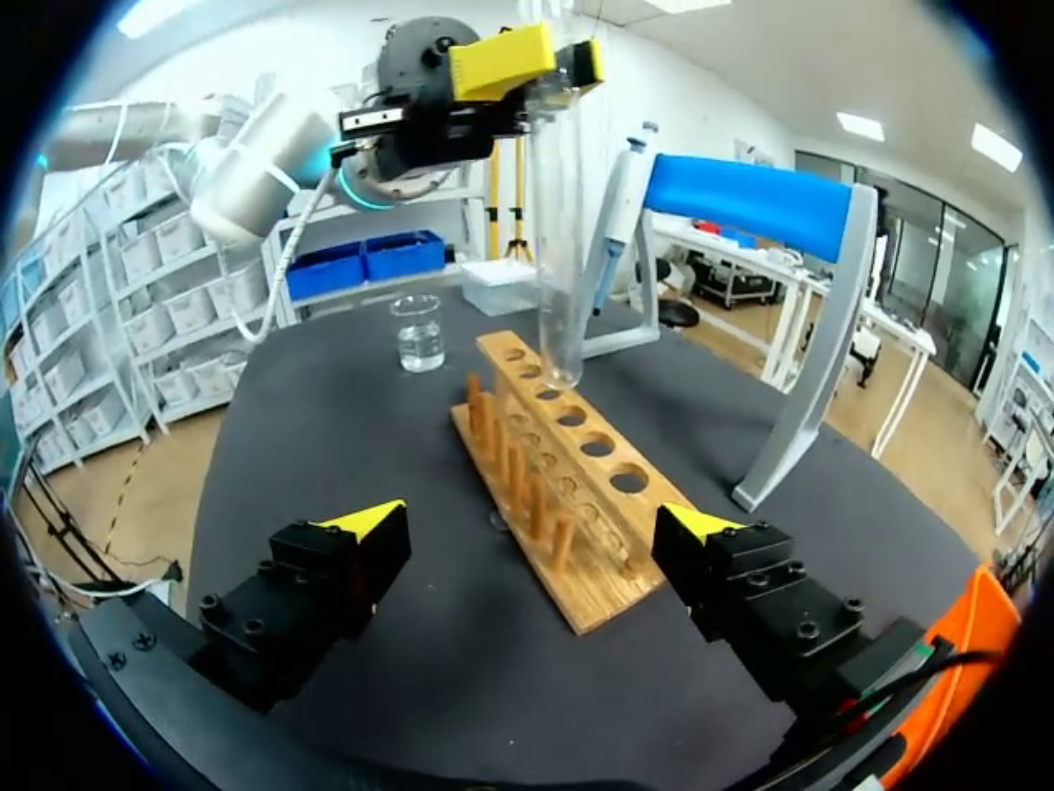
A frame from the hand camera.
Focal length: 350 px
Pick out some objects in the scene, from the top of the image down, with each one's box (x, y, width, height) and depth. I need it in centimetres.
white table: [652, 214, 155, 173]; 182.5 cm
blue plastic bin: [366, 231, 79, 49]; 154.8 cm
blue plastic bin: [287, 242, 79, 61]; 143.3 cm
glass beaker: [390, 295, 55, 77]; 40.1 cm
wooden test tube rack: [451, 331, 241, 303]; 24.8 cm

